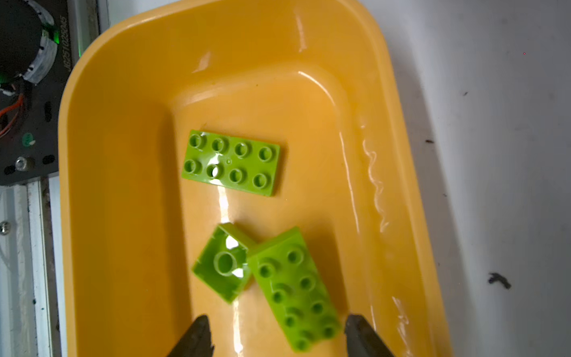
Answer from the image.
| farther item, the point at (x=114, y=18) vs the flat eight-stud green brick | The point at (x=114, y=18). |
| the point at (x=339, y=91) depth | 0.176 metres. |
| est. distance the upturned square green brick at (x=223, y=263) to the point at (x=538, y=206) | 0.189 metres. |
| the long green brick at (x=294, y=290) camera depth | 0.150 metres. |
